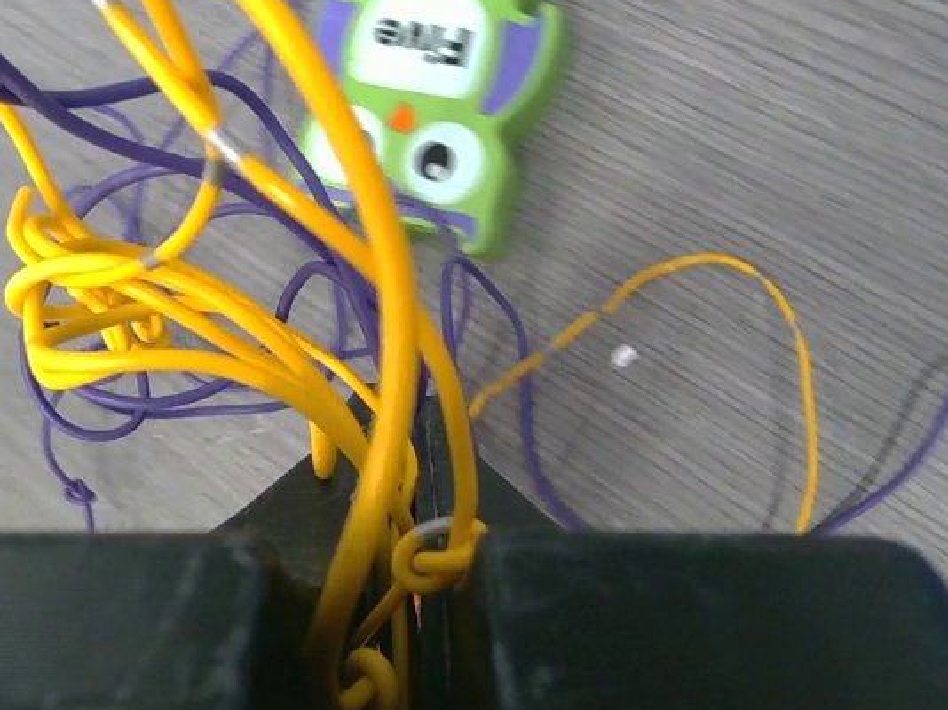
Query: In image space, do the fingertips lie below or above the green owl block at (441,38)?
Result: The fingertips appear below the green owl block at (441,38) in the picture.
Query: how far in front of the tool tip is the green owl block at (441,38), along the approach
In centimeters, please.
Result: Around 6.8 centimeters forward.
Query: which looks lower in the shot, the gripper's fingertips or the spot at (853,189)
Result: The gripper's fingertips are lower in the shot.
